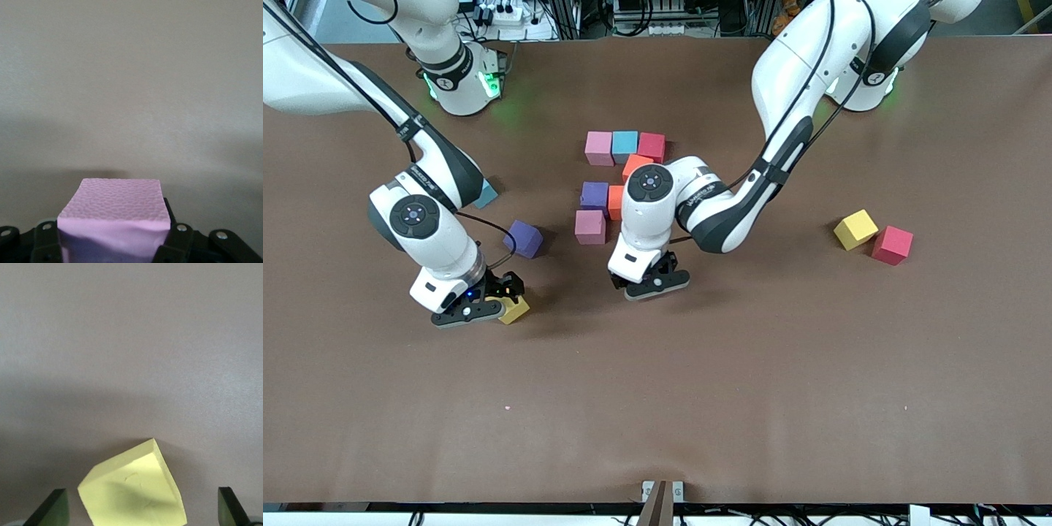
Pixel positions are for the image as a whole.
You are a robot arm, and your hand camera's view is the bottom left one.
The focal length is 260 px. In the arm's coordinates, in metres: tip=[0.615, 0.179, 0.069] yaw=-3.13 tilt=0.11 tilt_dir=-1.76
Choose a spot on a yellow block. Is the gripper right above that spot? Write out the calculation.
Yellow block: pixel (133, 502)
Spot straight below the gripper: (144, 480)
Error right in the image ≈ -0.008 m
Error up in the image ≈ -0.015 m
Image right, in the arm's axes = (cos(yaw), sin(yaw)) = (cos(-3.13), sin(-3.13)) = (-1.000, -0.012)
Image up, in the arm's axes = (-sin(yaw), cos(yaw)) = (0.012, -1.000)
Move = error right × image right + error up × image up = -0.008 × (-1.000, -0.012) + (-0.015) × (0.012, -1.000) = (0.008, 0.015) m
Target = tip + move = (0.615, 0.179) + (0.008, 0.015) = (0.623, 0.194) m
Length of the move = √(0.008² + 0.015²) = 0.017 m
Lined up (within 0.02 m)? 0.017 < 0.02, so yes
